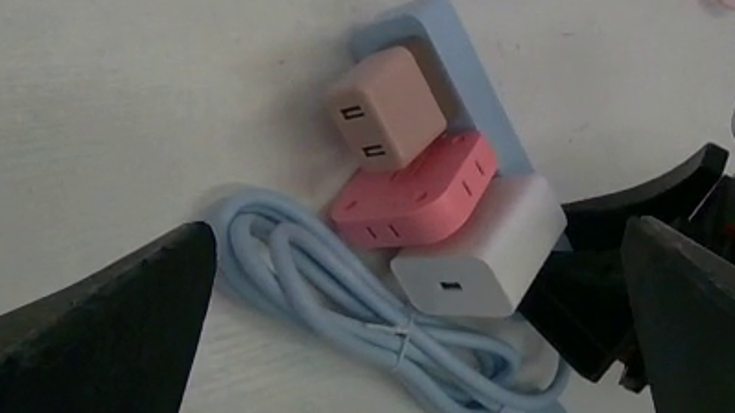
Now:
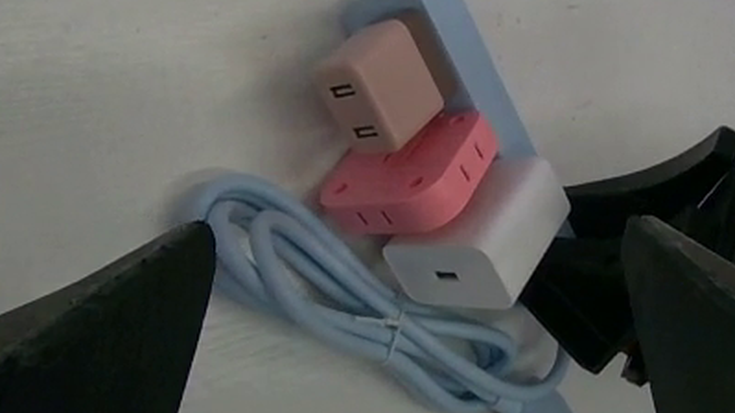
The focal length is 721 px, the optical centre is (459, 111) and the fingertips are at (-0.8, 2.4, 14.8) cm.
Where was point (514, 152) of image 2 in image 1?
[513, 170]
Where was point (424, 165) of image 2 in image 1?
[429, 181]
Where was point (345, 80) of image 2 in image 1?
[354, 102]
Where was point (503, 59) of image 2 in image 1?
[503, 84]
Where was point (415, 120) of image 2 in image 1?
[419, 140]
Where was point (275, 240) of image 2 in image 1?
[292, 252]
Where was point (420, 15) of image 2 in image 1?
[424, 43]
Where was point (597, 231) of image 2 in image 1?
[594, 244]
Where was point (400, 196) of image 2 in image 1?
[406, 210]
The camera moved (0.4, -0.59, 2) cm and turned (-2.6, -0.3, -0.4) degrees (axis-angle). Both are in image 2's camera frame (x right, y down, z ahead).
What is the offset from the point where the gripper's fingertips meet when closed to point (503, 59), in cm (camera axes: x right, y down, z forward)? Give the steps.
Same point in image 1: (503, 84)
Lens distortion: small
Without the rotation = (503, 84) rotated by (2.6, 0.3, 0.4) degrees = (507, 51)
Shift in y = 51 - 59 = -8 px, too small to triangulate
Depth by eye ≈ 38.2 cm
Right of the camera = (x - centre x) * depth / focal length = (503 - 459) * 38.2 / 721 = 2.3 cm
Down from the camera = (y - centre y) * depth / focal length = (59 - 111) * 38.2 / 721 = -2.8 cm
Offset = (right, down, depth) - fingertips = (2.3, -2.8, 38.2) - (-0.8, 2.4, 14.8) = (3.1, -5.2, 23.4) cm
If I closed now, would that point be between the fingertips? no
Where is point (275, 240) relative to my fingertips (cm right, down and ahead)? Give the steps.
Same point in image 1: (292, 252)
Lens distortion: small
Without the rotation = (292, 252) rotated by (2.6, 0.3, 0.4) degrees = (296, 217)
Shift in y = 217 - 240 = -23 px
Pixels from centre = 217 - 111 = 106 px
Depth = (focal length * move down - pixels from centre * move ahead) / shift = (721 * (-0.59) - 106 * 2) / (-23) = (-425.39 - 212) / (-23) = -637.39 / (-23) = 27.7 cm
Right of the camera = (x - centre x) * depth / focal length = (275 - 459) * 27.7 / 721 = -7.1 cm
Down from the camera = (y - centre y) * depth / focal length = (240 - 111) * 27.7 / 721 = 5.0 cm
Offset = (right, down, depth) - fingertips = (-7.1, 5.0, 27.7) - (-0.8, 2.4, 14.8) = (-6.3, 2.6, 12.9) cm
If I closed now, would that point be between the fingertips? no
